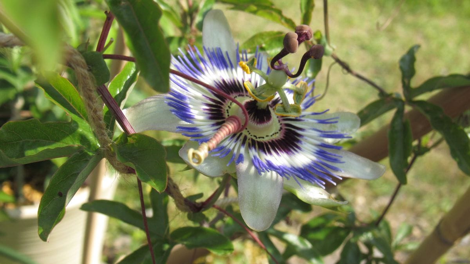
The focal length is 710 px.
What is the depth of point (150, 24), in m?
0.190
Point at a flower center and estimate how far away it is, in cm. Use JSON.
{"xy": [257, 119], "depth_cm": 27.0}
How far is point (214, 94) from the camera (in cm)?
26.8
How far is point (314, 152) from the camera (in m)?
0.264
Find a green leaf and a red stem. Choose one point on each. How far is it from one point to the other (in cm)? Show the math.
Green leaf: at (64, 189), depth: about 22.3 cm
Red stem: at (193, 81), depth: about 22.4 cm
Gap across the image: about 5.3 cm
Depth gap = 22.4 - 22.3 = 0.1 cm
Straight-line distance = sqrt(gap across the image^2 + depth gap^2) = sqrt(5.3^2 + 0.1^2) = 5.3 cm
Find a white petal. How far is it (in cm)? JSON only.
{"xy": [258, 196], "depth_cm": 23.5}
